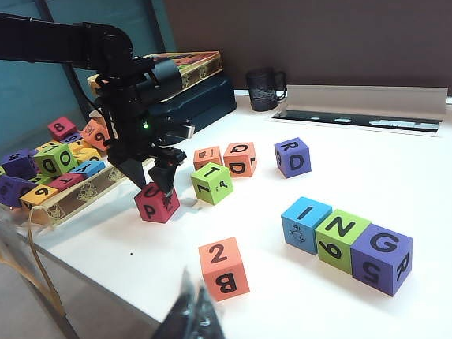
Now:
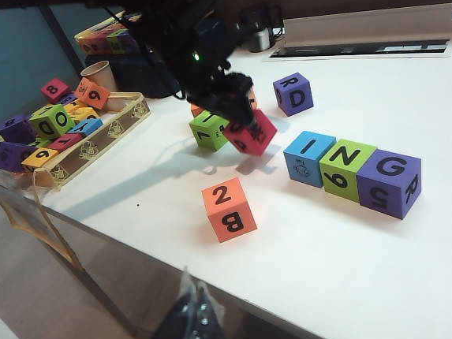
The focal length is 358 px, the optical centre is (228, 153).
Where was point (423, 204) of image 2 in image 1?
[413, 283]
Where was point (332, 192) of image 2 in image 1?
[326, 261]
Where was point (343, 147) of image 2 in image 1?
[339, 218]
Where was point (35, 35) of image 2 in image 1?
[45, 68]
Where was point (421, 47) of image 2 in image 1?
[414, 124]
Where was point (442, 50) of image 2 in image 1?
[435, 130]
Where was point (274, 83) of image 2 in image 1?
[275, 145]
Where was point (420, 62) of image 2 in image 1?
[414, 140]
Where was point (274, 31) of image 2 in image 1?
[278, 93]
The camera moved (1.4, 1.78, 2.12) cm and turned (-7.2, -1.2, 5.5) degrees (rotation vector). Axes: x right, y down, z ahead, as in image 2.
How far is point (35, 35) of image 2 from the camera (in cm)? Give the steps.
Match in image 1: (45, 68)
Lens distortion: small
With the camera's turn undone = (45, 68) rotated by (7.2, 1.2, -5.5) degrees = (38, 38)
Shift in x = 38 - 35 = 3 px, too small to triangulate
Depth by eye ≈ 285.2 cm
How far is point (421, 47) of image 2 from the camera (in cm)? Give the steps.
Match in image 1: (414, 124)
Lens distortion: small
With the camera's turn undone = (414, 124) rotated by (7.2, 1.2, -5.5) degrees = (422, 59)
Shift in y = 59 - 47 = 12 px
Pixels from centre = 59 - 153 = -94 px
Depth = (focal length × move down - pixels from centre × move ahead) / shift = (358 × 1.78 - (-94) × 2.12) / 12 = (637.24 - (-199.28)) / 12 = 836.52 / 12 = 69.7 cm
